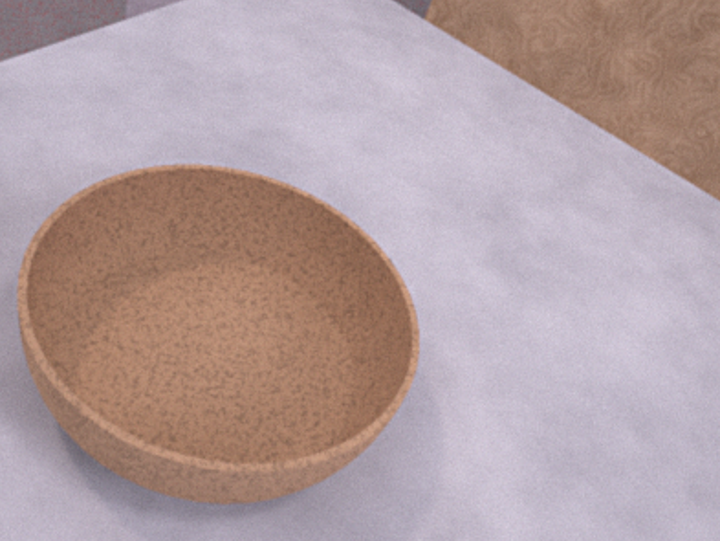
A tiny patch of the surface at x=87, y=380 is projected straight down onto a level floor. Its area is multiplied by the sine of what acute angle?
90 deg

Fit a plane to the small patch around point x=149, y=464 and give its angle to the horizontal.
87 deg

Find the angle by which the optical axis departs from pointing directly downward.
48 deg

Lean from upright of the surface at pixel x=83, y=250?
18 deg

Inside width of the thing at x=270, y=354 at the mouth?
111 millimeters

